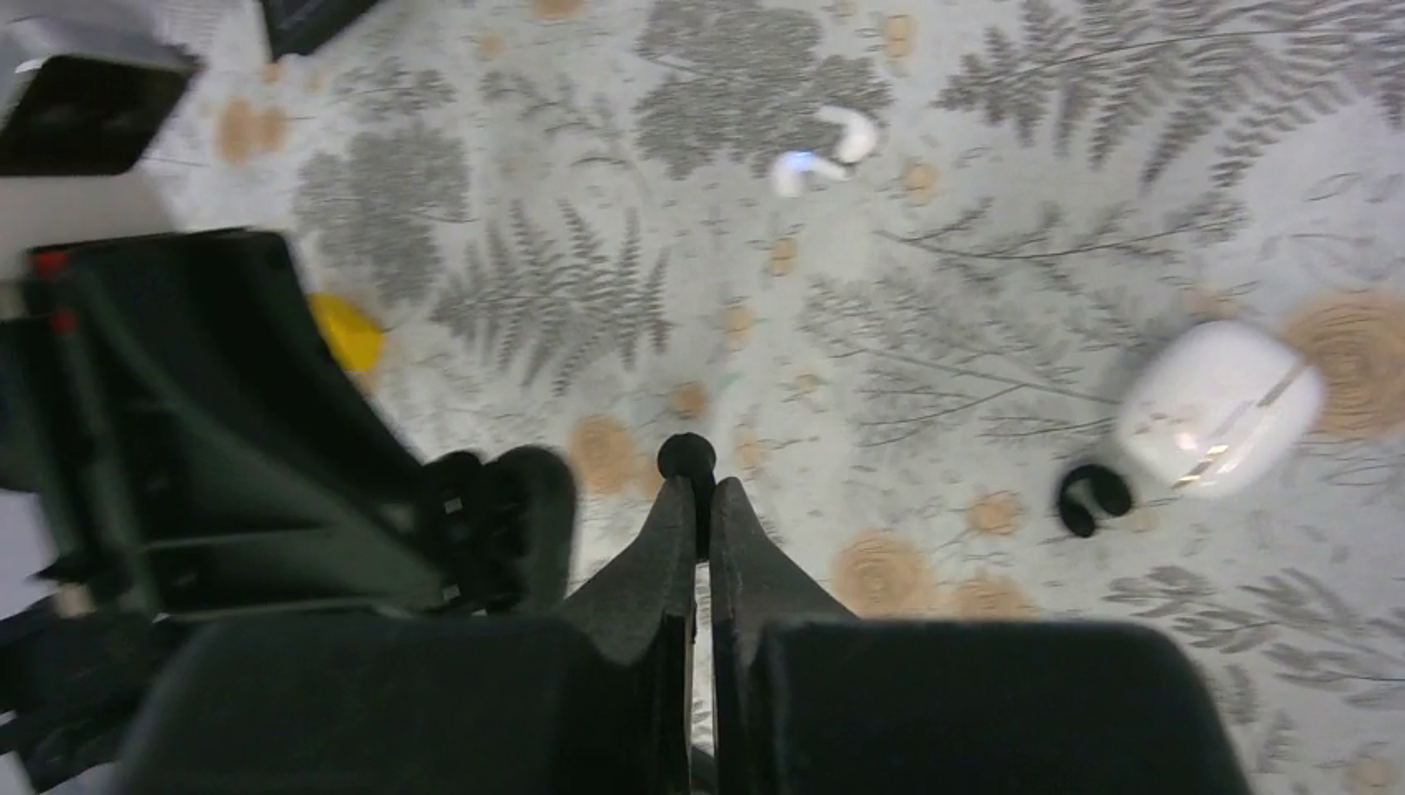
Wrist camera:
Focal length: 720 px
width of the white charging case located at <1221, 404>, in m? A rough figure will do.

0.05

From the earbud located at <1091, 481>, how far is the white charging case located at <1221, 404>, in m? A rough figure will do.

0.05

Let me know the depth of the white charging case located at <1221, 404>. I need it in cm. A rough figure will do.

22

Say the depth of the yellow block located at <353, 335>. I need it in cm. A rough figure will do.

41

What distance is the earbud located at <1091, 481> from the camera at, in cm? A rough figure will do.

25

